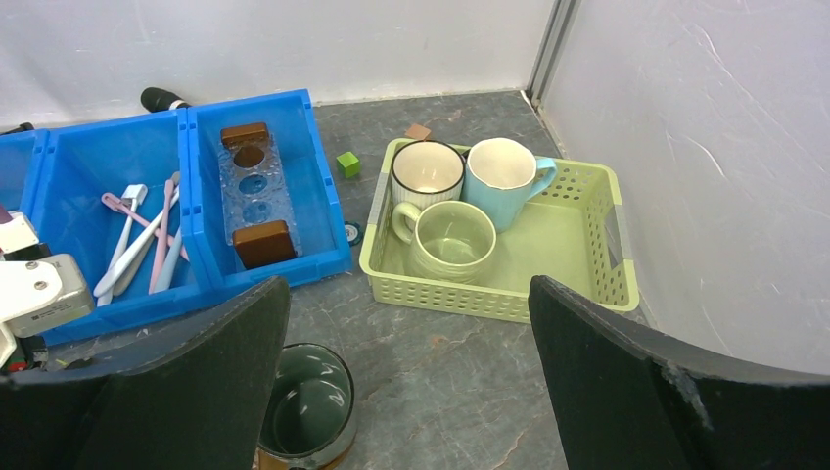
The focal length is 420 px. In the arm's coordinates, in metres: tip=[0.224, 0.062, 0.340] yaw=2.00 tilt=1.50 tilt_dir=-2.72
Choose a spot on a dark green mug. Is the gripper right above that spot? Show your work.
Dark green mug: pixel (309, 426)
Going straight down, the gripper lands at: (399, 444)
Offset right in the picture ≈ -0.086 m
Offset up in the picture ≈ 0.011 m
Picture right, in the arm's axes = (cos(yaw), sin(yaw)) = (cos(2.00), sin(2.00)) = (-0.416, 0.909)
Picture up, in the arm's axes = (-sin(yaw), cos(yaw)) = (-0.909, -0.416)
Move = offset right × picture right + offset up × picture up = -0.086 × (-0.416, 0.909) + 0.011 × (-0.909, -0.416) = (0.026, -0.083) m
Target = tip + move = (0.224, 0.062) + (0.026, -0.083) = (0.250, -0.021) m
Distance to move = √(0.026² + (-0.083)²) = 0.087 m
Lined up (within 0.02 m)? 0.087 ≥ 0.02, so no
